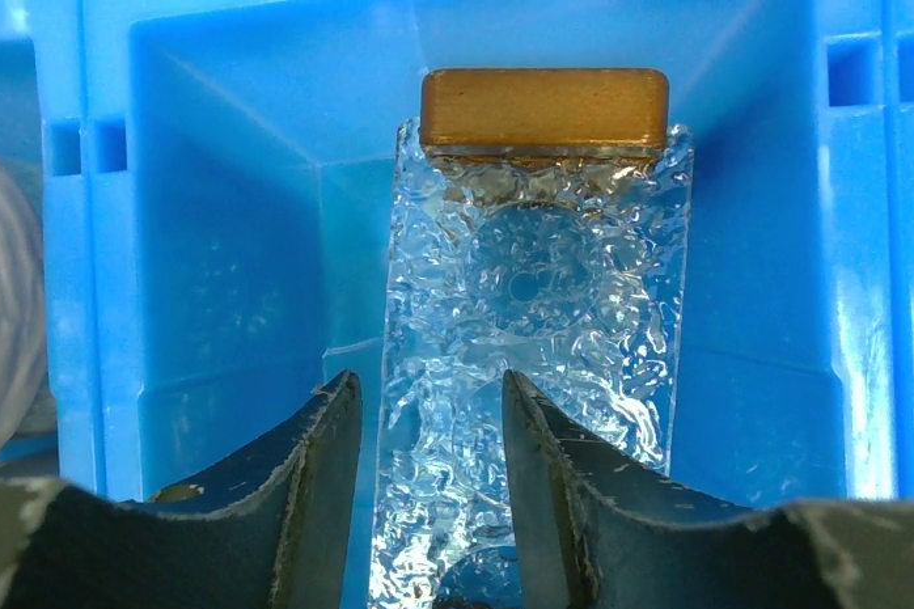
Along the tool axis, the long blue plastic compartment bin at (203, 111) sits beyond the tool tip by five centimetres.
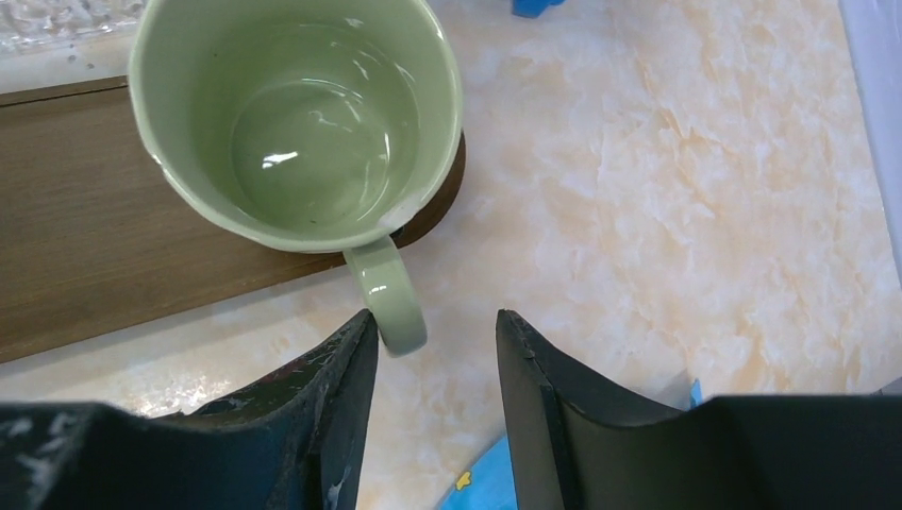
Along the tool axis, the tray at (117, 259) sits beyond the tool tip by four centimetres.
